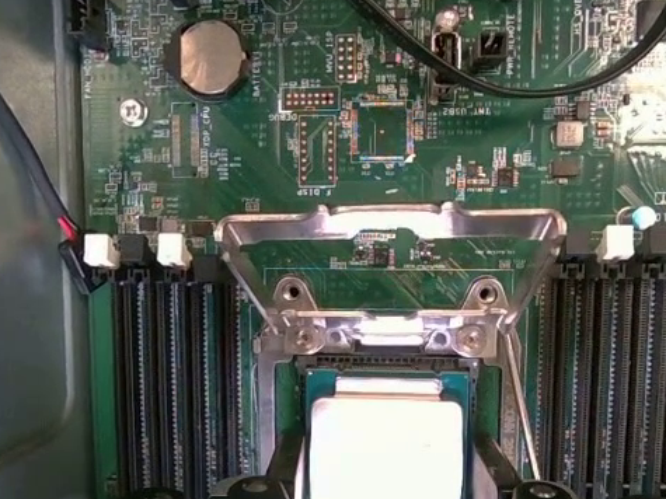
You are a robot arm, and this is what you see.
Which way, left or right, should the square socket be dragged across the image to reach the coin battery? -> left
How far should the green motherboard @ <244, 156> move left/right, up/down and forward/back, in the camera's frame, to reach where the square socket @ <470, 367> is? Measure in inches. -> right by 2.5, down by 2.4, back by 0.2
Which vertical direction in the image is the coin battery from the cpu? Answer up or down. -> up
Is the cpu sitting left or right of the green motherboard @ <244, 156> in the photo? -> right
